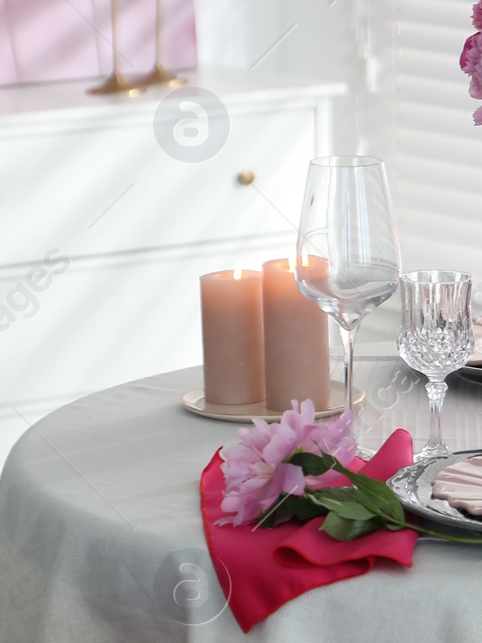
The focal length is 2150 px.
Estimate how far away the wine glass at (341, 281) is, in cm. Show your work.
Edges: (347, 155), (347, 407)
Actual size ≈ 21.8 cm
Size in the image = 407 − 155 = 252 px
Depth = focal length × actual size / size in the image = 2150 × 21.8 / 252 = 186.0 cm
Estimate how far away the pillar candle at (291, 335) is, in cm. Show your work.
Edges: (280, 259), (285, 409)
Actual size ≈ 14.4 cm
Size in the image = √((285 − 280)² + (409 − 259)²) = 150 px
Depth = focal length × actual size / size in the image = 2150 × 14.4 / 150 = 206.4 cm
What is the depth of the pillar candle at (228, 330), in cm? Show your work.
Edges: (230, 271), (235, 406)
Actual size ≈ 13.0 cm
Size in the image = √((235 − 230)² + (406 − 271)²) = 135 px
Depth = focal length × actual size / size in the image = 2150 × 13.0 / 135 = 207.0 cm
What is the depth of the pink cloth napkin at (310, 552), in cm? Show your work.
Edges: (209, 553), (416, 531)
Actual size ≈ 16.0 cm
Size in the image = √((416 − 209)² + (553 − 531)²) = 208 px
Depth = focal length × actual size / size in the image = 2150 × 16.0 / 208 = 165.4 cm
